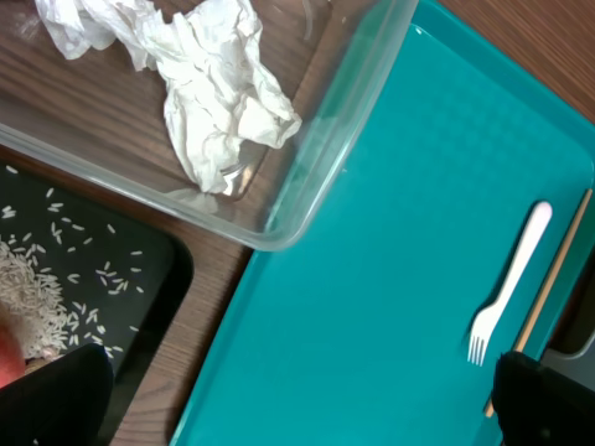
So is the teal tray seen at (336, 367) left of the fingers, or right of them? Use a full sentence.
In this image, the teal tray sits on the gripper's right.
How far apart are the fingertips and the white fork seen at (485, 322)? Use a full sentence.
Right now, the white fork is 0.319 m from the gripper tips.
How deep is the teal tray relative to the fingertips, in the gripper's pointing direction? Use a full sentence.
In the gripper's forward direction, the gap from the tips to the teal tray measures 0.175 m.
